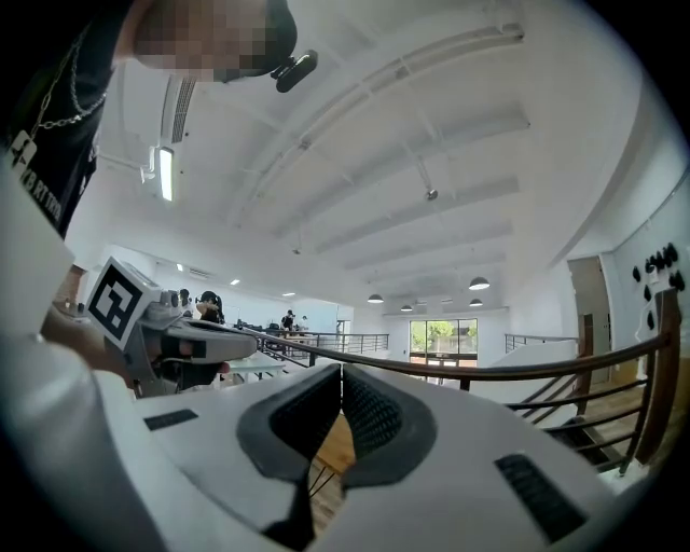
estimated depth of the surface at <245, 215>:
9.9ft
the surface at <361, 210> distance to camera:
11.1ft
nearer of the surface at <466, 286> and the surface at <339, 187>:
the surface at <339, 187>
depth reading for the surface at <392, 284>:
21.2ft
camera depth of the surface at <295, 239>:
14.7ft
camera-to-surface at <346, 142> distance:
6.2ft
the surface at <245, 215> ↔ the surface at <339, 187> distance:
6.8ft
